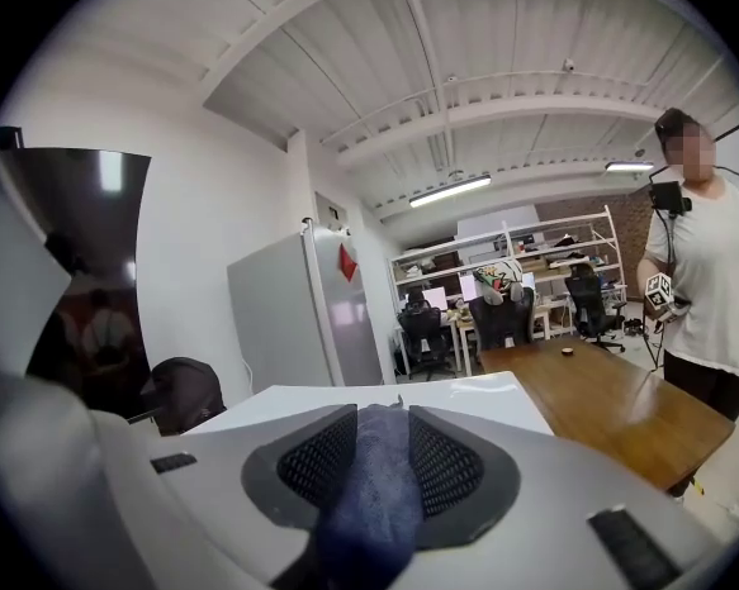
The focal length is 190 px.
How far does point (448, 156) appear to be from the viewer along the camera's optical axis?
2.112 meters

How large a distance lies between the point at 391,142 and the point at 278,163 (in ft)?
3.786

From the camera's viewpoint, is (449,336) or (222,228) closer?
(222,228)

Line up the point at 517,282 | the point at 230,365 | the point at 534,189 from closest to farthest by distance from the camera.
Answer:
the point at 230,365
the point at 517,282
the point at 534,189

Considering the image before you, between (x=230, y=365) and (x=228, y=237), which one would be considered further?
(x=228, y=237)

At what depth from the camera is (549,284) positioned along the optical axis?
3330 millimetres

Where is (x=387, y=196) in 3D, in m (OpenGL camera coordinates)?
(0.293, 1.739, -3.184)

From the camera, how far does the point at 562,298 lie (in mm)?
2313

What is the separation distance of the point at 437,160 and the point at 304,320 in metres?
2.835

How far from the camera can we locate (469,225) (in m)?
3.626

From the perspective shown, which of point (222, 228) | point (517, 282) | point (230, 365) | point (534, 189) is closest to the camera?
point (230, 365)

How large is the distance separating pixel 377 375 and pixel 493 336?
1.053 metres

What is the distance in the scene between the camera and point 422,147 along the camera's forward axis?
6.748 feet

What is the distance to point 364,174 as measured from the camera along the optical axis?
2.461 m

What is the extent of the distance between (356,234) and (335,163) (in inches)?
33.57

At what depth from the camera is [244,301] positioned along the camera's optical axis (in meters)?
0.851

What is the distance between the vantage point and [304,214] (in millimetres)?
1453

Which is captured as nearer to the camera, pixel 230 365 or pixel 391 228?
pixel 230 365

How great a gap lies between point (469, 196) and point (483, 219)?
29.25 inches

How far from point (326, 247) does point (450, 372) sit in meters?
2.413

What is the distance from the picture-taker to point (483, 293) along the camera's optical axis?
4.386 ft

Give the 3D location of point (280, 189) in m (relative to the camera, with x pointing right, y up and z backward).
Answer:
(-0.745, 0.886, -1.438)

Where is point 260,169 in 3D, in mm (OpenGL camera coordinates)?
(-858, 988, -1262)
